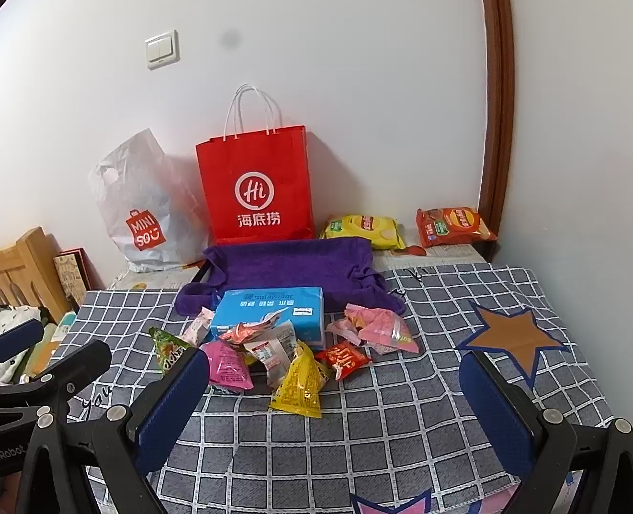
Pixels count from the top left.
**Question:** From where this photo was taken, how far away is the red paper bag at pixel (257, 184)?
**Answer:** 59.6 cm or so.

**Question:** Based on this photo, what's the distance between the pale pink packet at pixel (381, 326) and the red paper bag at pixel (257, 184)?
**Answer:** I get 39.0 cm.

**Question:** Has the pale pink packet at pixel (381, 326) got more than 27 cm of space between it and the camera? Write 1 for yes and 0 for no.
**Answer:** 1

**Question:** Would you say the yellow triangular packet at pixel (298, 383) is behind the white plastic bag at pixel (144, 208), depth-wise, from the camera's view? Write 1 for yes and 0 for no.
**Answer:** 0

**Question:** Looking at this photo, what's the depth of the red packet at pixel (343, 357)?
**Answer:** 36.1 cm from the camera.

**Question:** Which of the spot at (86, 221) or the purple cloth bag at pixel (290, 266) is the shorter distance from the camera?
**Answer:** The nearer one is the purple cloth bag at pixel (290, 266).

